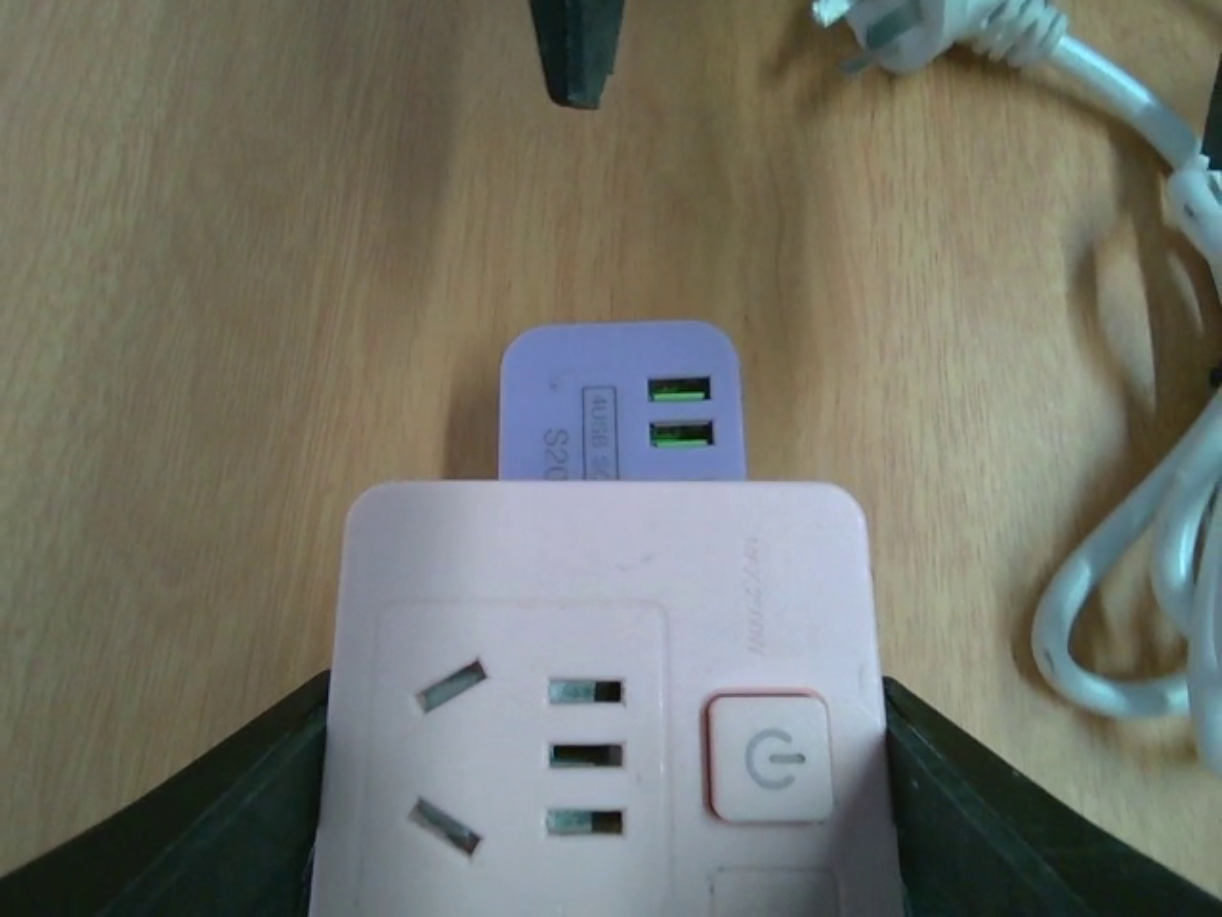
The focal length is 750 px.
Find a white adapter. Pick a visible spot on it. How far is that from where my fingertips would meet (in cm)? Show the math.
Where the fingertips would meet: at (610, 717), depth ~ 9.5 cm
White adapter: at (604, 707), depth ~ 7.7 cm
Forward = object depth - fingertip depth = 7.7 - 9.5 = -1.8 cm
Right of the fingertips ~ -0.1 cm
Down from the fingertips ~ -0.8 cm
Distance = sqrt(forward**2 + right**2 + down**2) = sqrt((-1.8)**2 + (-0.1)**2 + (-0.8)**2) = 2.0 cm
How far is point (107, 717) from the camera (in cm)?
16.8
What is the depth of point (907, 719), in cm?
7.7
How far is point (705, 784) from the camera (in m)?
0.07
